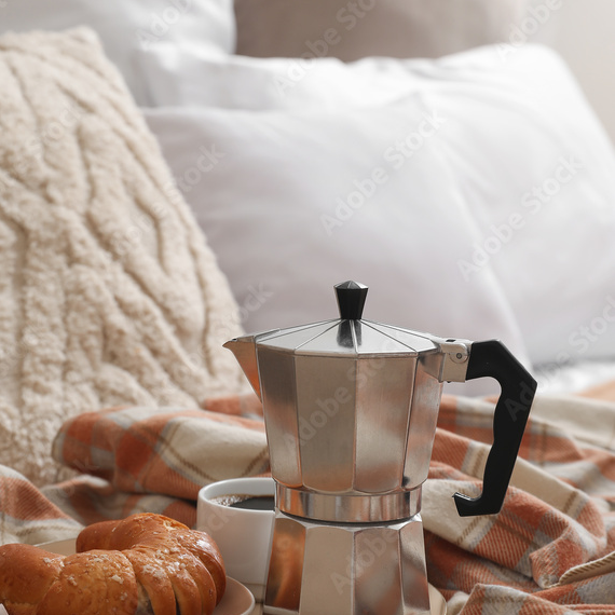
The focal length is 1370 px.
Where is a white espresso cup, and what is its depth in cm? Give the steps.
Position in the image: (240, 528)
Endpoints: (227, 480), (258, 599)
Size in pixels = sqrt((258 - 227)**2 + (599 - 480)**2) = 123 px
Real size ~ 8.1 cm
Distance = focal length * real size / size in pixels = 1370 * 8.1 / 123 = 90.2 cm
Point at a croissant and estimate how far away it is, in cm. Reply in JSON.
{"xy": [109, 578], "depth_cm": 78.8}
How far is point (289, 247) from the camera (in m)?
1.458
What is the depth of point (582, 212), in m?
1.748
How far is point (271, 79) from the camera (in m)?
1.716
